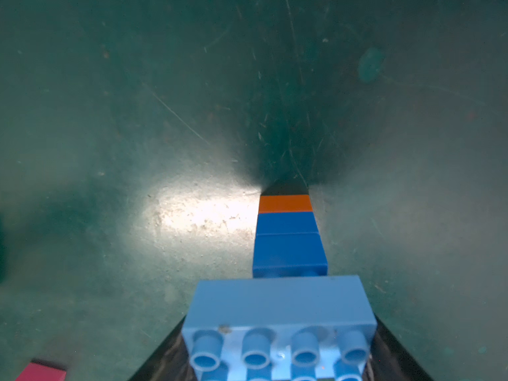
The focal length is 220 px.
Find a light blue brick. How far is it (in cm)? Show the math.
Location: (281, 308)
Opposite edges: (182, 330), (375, 330)
Apparent span = 375 - 182 = 193 px
Physical span ≈ 6.2 cm
Depth = focal length × physical span / apparent span = 220 × 6.2 / 193 = 7.1 cm
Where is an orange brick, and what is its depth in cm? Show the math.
Location: (290, 203)
Opposite edges: (259, 204), (310, 202)
Apparent span = √((310 - 259)² + (204 - 202)²) = 51 px
Physical span ≈ 3.1 cm
Depth = focal length × physical span / apparent span = 220 × 3.1 / 51 = 13.4 cm
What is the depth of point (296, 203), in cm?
13.4
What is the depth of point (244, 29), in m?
0.112
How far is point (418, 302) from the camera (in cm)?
18.8
